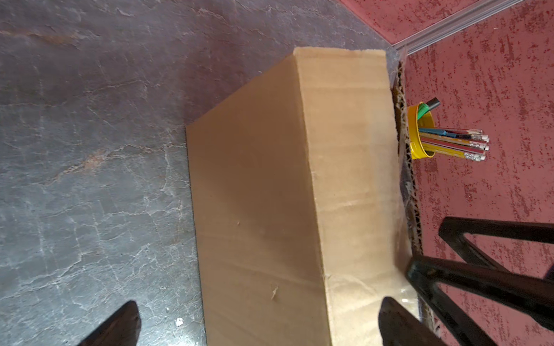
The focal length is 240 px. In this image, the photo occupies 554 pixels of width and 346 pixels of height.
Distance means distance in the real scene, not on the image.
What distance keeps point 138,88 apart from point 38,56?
0.074m

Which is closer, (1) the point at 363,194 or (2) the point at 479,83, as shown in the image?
(1) the point at 363,194

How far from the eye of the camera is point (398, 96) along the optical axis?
0.173 metres

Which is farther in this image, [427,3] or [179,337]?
[427,3]

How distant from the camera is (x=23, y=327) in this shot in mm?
157

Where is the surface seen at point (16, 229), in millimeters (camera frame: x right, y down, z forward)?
(-189, 38, 160)

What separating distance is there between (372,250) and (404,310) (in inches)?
2.50

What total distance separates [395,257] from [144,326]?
21.6cm

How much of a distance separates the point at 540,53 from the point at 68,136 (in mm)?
859

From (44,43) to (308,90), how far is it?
219 mm

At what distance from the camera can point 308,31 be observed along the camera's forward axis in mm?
436

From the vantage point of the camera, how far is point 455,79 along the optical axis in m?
0.676

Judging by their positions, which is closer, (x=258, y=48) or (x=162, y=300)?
(x=162, y=300)

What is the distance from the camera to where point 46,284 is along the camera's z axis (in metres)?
0.168

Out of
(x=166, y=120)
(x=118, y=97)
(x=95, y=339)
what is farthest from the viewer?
(x=166, y=120)

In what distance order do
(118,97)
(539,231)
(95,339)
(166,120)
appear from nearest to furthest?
1. (95,339)
2. (539,231)
3. (118,97)
4. (166,120)

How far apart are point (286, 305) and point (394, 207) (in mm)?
89

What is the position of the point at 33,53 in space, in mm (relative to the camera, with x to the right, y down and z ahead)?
(-194, -89, 178)

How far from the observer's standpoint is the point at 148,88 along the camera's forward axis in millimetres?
236

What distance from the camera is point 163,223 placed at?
9.07 inches

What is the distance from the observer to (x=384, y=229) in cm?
15.3

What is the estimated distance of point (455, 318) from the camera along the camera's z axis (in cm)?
12.6

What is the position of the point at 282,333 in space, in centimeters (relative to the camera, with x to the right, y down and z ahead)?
(0.3, 9.8, 15.7)
